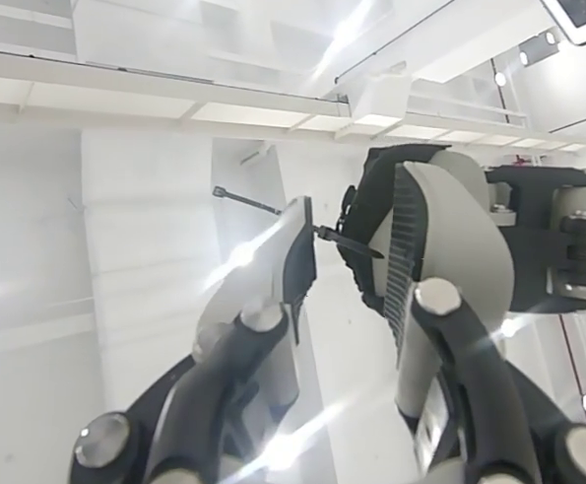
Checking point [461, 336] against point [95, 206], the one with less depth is point [461, 336].
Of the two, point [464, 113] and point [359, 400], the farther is point [464, 113].
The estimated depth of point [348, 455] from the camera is sixteen feet.
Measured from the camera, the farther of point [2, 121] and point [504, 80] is point [504, 80].
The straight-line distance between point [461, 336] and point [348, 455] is eighteen feet.
